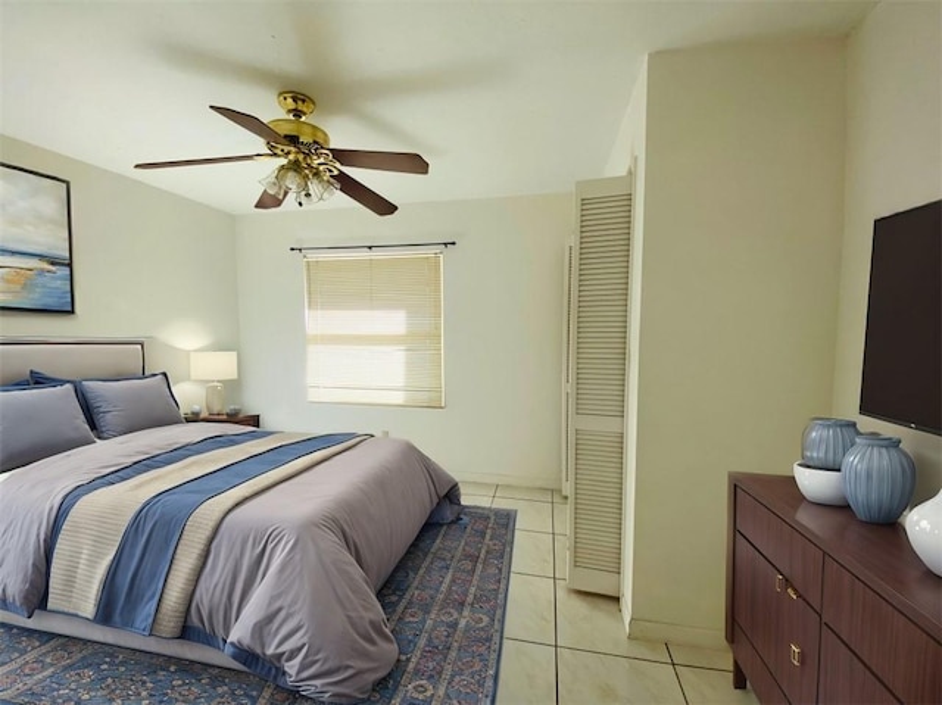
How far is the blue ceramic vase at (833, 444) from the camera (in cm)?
127.7
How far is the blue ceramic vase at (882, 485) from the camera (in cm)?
108.4
